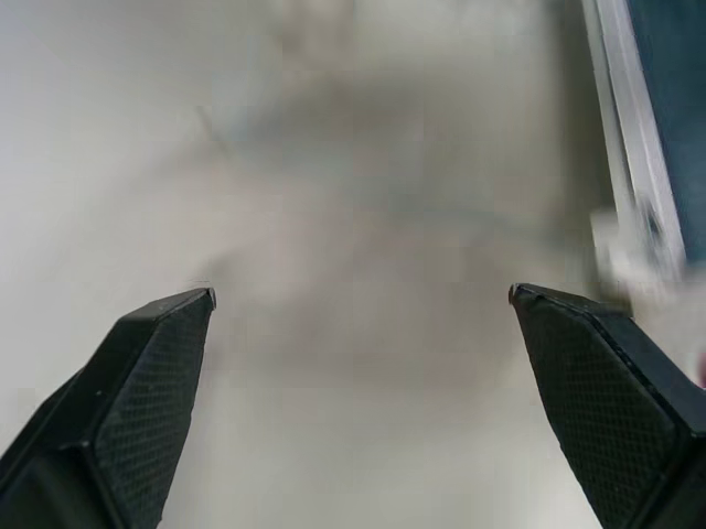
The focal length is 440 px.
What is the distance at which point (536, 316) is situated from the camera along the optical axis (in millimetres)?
90

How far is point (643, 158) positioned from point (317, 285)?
0.10m

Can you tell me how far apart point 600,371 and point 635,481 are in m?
0.01

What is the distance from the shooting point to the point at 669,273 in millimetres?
111

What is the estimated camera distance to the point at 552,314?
0.270 feet

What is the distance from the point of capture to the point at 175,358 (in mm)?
79

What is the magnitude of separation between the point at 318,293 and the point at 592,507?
73mm

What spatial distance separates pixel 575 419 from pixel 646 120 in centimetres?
9.7

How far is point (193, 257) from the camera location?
0.11m

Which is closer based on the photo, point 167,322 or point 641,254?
point 167,322

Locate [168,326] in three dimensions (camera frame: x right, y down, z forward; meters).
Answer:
(-0.031, 0.011, 0.076)

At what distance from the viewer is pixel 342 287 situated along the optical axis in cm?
11.7

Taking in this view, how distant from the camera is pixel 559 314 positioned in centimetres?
7.9

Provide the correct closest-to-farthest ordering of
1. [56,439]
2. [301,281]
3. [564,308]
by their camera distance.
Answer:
[56,439], [564,308], [301,281]

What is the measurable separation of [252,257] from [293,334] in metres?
0.02

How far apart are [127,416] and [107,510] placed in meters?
0.01

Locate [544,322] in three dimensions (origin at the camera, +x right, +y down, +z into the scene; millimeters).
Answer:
(39, 11, 86)

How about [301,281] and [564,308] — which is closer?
[564,308]

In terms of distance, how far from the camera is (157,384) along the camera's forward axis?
0.233 ft

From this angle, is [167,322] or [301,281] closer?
[167,322]

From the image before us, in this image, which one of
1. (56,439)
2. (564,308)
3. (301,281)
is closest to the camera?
(56,439)

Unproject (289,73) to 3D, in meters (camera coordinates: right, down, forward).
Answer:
(-0.019, -0.061, 0.139)

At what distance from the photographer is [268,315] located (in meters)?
0.11
